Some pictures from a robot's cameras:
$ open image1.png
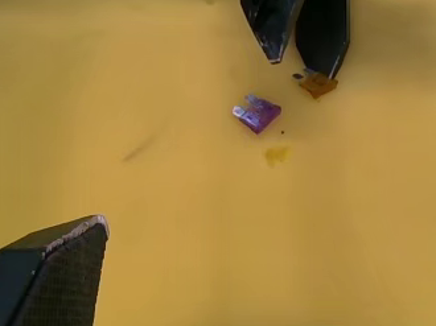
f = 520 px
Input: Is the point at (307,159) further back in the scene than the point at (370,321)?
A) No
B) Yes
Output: B) Yes
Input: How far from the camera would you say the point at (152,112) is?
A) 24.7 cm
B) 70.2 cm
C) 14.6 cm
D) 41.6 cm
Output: A) 24.7 cm
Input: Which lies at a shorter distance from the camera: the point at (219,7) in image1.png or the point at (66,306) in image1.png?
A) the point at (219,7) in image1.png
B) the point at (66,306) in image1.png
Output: B) the point at (66,306) in image1.png
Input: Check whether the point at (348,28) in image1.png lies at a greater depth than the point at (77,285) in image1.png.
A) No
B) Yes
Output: B) Yes
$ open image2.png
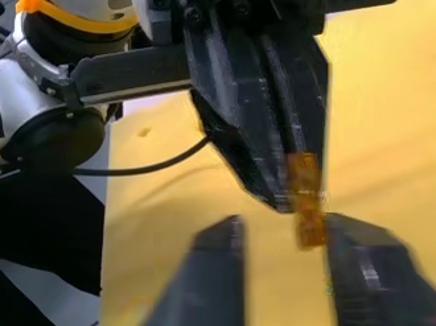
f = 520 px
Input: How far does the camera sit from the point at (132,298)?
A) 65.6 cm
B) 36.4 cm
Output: B) 36.4 cm
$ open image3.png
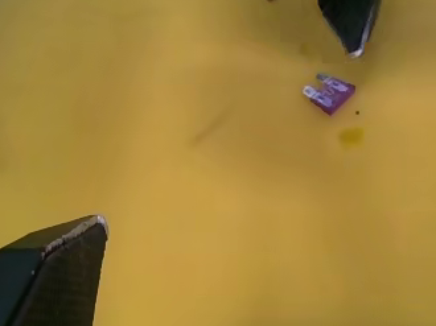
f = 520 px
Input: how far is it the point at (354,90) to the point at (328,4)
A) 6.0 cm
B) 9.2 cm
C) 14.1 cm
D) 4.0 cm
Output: D) 4.0 cm
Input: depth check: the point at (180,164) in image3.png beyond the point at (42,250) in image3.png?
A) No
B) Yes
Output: B) Yes
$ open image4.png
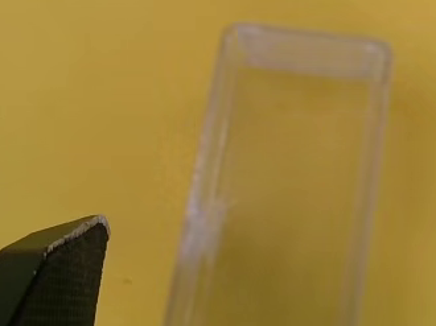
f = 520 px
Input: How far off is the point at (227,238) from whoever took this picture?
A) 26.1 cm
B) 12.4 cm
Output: B) 12.4 cm
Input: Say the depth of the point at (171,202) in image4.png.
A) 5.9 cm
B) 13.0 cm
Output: B) 13.0 cm
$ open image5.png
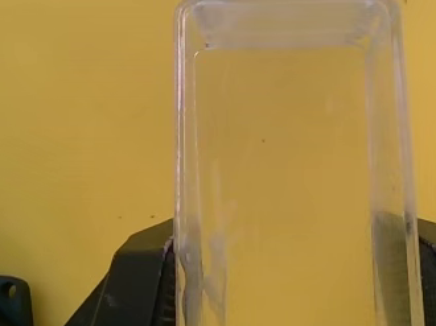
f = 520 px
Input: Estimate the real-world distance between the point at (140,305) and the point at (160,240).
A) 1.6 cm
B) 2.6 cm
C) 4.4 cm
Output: A) 1.6 cm
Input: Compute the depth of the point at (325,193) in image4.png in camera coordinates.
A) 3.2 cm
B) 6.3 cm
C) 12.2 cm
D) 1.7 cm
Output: C) 12.2 cm
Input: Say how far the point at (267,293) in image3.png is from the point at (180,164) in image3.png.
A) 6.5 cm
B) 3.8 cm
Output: A) 6.5 cm
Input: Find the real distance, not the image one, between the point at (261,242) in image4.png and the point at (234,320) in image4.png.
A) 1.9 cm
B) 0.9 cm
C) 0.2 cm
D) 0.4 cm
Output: A) 1.9 cm
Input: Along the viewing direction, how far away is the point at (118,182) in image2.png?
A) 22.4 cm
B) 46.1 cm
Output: B) 46.1 cm
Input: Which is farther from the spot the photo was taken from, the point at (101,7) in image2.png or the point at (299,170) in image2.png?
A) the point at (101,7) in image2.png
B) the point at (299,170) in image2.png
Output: A) the point at (101,7) in image2.png
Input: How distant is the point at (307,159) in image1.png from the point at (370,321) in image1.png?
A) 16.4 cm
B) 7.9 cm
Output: B) 7.9 cm
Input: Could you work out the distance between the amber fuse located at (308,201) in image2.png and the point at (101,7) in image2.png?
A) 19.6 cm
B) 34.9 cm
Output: A) 19.6 cm
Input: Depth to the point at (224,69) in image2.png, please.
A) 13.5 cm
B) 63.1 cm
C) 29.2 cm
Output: A) 13.5 cm
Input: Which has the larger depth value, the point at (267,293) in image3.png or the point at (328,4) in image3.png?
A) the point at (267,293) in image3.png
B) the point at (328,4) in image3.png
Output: B) the point at (328,4) in image3.png
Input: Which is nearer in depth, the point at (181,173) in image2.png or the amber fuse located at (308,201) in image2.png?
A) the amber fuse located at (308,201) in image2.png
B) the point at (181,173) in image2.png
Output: A) the amber fuse located at (308,201) in image2.png
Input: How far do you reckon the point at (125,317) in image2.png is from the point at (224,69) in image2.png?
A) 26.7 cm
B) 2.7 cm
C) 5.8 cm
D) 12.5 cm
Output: A) 26.7 cm
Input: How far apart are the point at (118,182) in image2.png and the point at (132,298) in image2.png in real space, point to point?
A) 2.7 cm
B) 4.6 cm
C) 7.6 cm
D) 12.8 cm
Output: D) 12.8 cm
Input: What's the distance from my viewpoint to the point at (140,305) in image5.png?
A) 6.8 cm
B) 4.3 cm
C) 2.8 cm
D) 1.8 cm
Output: A) 6.8 cm
